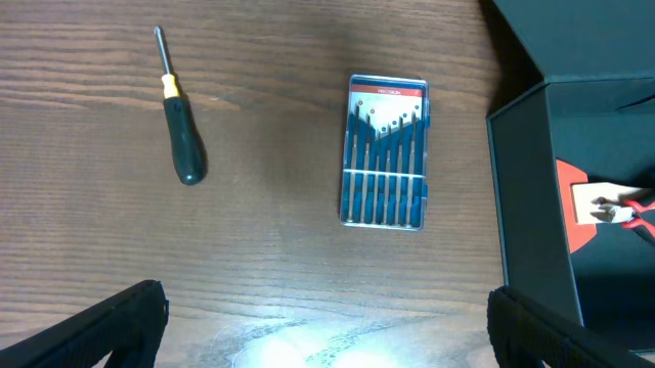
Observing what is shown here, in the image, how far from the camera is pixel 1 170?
0.929 feet

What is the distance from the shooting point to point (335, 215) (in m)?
0.289

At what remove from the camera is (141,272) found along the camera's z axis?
277 millimetres

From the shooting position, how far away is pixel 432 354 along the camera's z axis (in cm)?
27.8

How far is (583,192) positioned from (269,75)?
0.957 feet

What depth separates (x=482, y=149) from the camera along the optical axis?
30.1cm

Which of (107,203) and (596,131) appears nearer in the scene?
(107,203)

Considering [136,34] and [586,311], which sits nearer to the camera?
[586,311]

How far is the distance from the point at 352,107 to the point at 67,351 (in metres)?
0.264

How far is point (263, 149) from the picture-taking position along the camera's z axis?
0.294 meters

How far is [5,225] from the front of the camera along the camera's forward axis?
27.8 cm

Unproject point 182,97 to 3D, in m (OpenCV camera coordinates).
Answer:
(-0.132, -0.078, 0.296)

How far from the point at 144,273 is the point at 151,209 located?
0.178ft

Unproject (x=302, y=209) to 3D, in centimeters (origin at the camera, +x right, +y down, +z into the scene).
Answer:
(-2.4, 2.1, 28.9)

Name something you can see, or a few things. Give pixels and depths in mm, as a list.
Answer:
- case (386, 152): 289 mm
- small black-handled screwdriver (179, 113): 278 mm

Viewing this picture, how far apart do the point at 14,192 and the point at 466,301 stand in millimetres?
397

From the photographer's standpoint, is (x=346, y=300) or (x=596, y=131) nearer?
(x=346, y=300)

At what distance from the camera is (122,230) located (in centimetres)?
28.1
